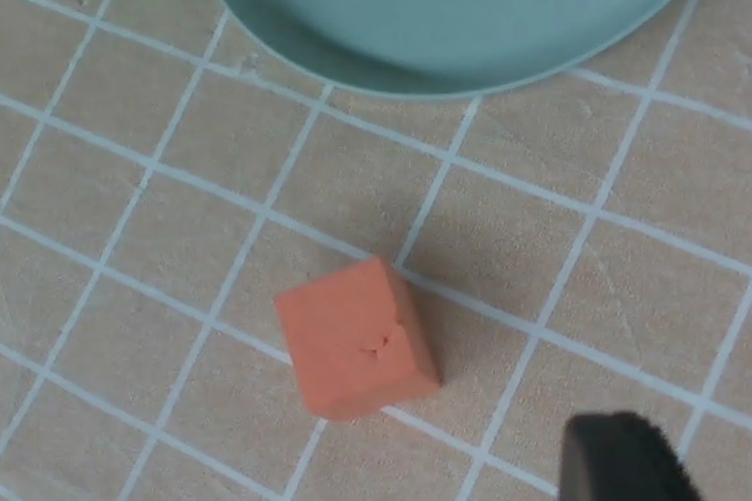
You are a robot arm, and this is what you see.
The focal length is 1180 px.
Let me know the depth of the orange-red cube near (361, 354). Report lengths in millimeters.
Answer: 328
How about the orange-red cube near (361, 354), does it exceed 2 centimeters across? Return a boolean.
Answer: True
